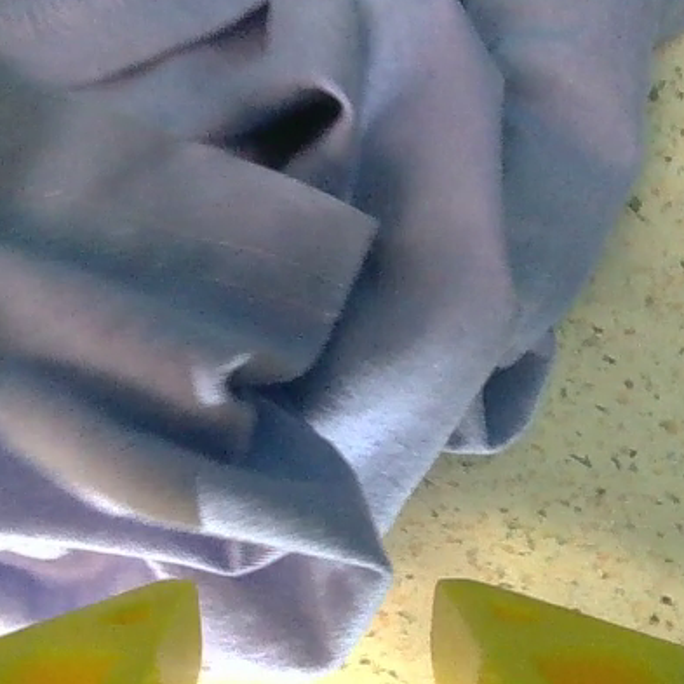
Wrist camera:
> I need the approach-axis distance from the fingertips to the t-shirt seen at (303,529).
0.015 meters.
